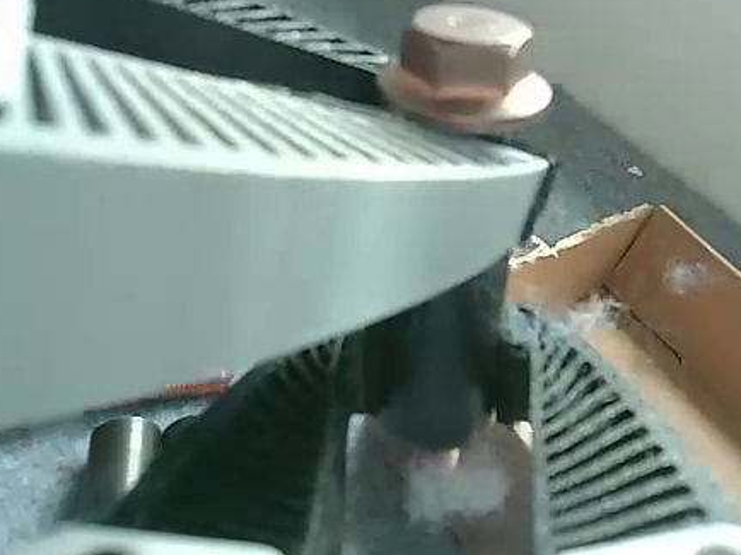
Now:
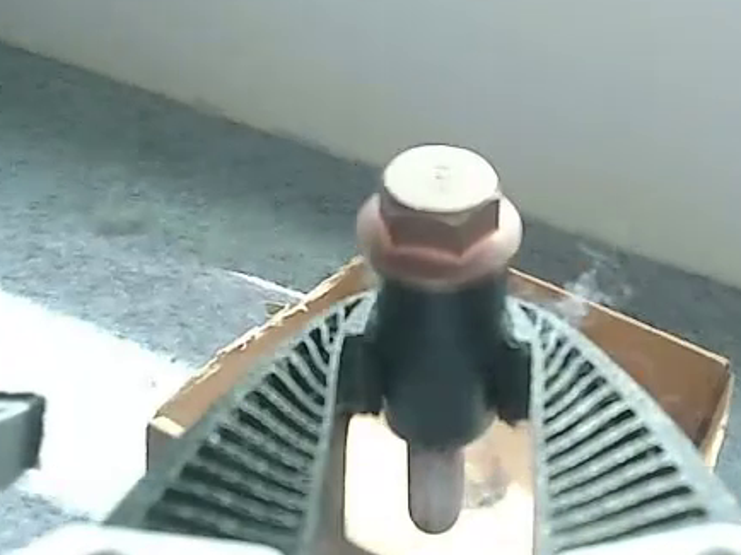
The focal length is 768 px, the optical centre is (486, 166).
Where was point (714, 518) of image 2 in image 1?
on the gripper
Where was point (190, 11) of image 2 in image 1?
out of view
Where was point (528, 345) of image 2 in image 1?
on the gripper
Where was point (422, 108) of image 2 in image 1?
[679, 85]
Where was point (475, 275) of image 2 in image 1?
moved
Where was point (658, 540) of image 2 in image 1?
on the gripper
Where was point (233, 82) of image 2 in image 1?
[499, 3]
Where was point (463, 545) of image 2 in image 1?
hidden
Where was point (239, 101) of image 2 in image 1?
hidden
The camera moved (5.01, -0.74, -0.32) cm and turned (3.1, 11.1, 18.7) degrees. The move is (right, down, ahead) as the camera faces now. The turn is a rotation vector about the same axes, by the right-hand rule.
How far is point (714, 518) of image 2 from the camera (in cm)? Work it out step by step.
Match in image 1: it moves with the camera, so can't triangulate
Depth by eye ≈ 8.0 cm
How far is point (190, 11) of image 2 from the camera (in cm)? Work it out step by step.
Match in image 1: out of view, so can't triangulate
Depth by eye ≈ 52.7 cm
